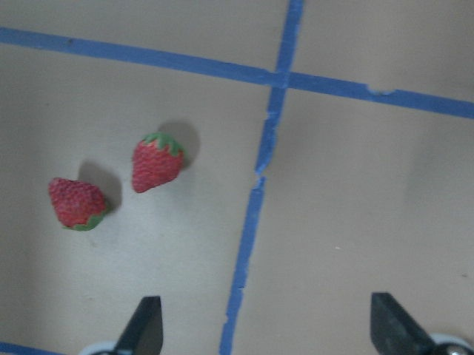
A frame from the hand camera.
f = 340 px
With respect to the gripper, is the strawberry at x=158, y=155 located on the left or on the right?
left
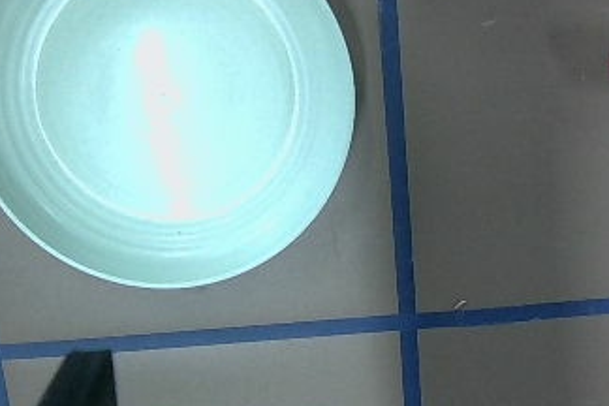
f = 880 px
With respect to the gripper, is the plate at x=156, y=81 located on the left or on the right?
left
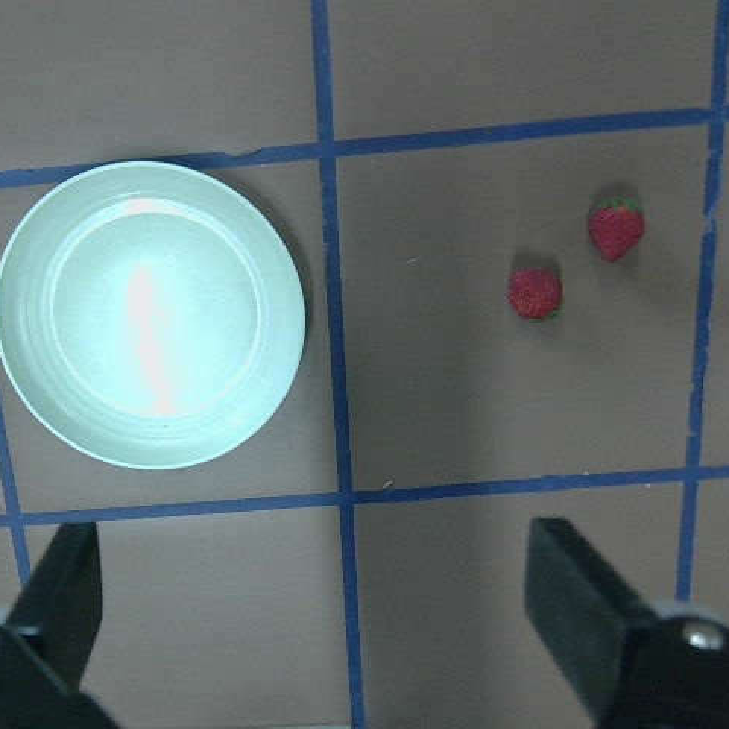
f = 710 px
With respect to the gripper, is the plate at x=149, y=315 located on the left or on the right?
left
